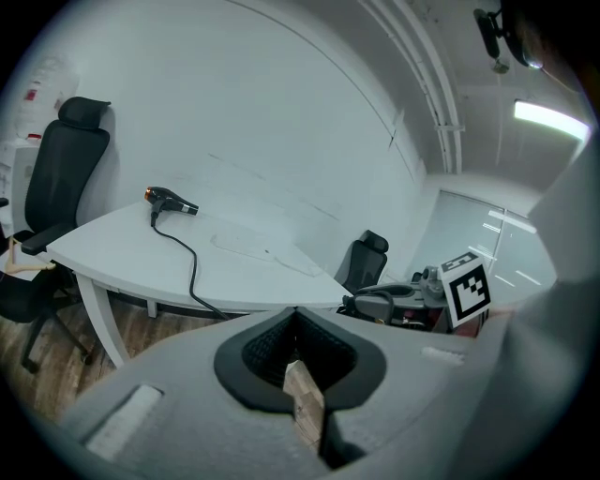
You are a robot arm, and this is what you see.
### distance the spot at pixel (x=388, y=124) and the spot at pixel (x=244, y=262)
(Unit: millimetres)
1784 mm

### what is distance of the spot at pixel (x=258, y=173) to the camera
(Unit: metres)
0.734 m

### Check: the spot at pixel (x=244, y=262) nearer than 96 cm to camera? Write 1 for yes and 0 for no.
1

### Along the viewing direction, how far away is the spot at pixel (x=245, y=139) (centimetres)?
63.1 cm

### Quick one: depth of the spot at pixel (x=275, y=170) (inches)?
30.4 in

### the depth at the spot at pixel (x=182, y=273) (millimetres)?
242 mm

